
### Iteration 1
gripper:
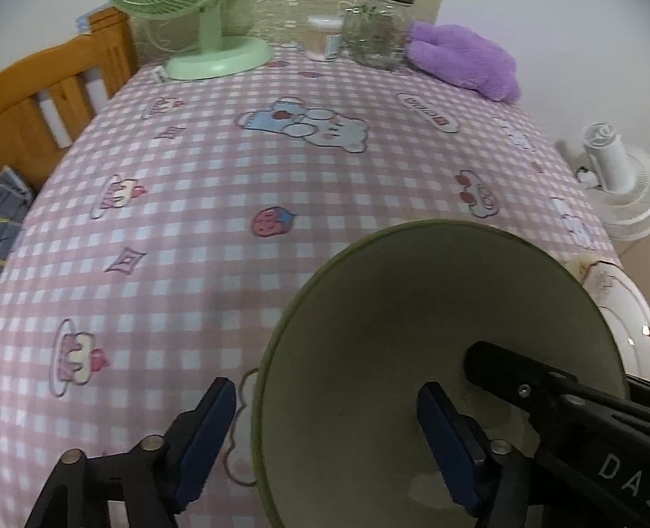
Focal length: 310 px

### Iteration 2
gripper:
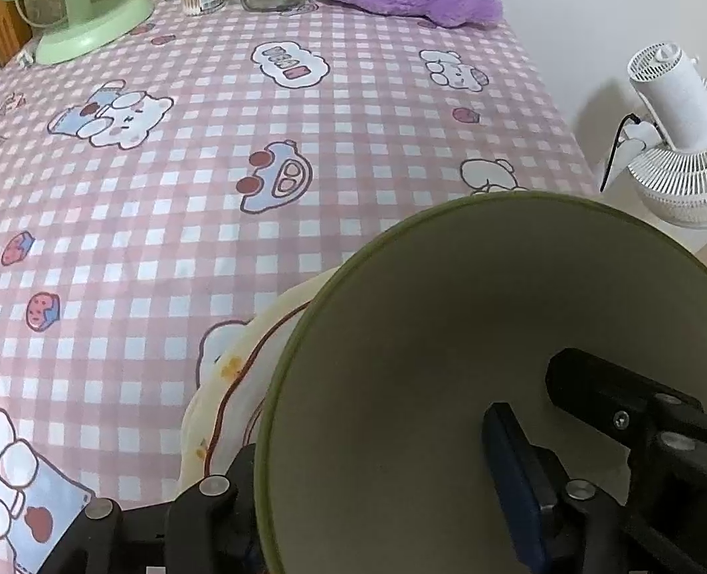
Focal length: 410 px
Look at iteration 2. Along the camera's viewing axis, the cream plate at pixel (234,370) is 14.9 centimetres out.
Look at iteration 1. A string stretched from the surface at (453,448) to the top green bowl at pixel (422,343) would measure 5.1 centimetres.
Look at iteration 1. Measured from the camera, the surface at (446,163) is 28.4 centimetres away.
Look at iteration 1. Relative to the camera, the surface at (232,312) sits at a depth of 17.5 centimetres.
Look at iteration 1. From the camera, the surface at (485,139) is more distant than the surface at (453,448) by 26.5 centimetres.
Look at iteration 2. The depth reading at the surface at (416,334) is 10.3 centimetres.
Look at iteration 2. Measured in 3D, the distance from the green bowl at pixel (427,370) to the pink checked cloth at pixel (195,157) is 23.1 centimetres.
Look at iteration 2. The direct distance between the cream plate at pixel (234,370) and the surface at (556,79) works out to 67.9 centimetres.
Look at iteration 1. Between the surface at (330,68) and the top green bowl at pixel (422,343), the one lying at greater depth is the surface at (330,68).
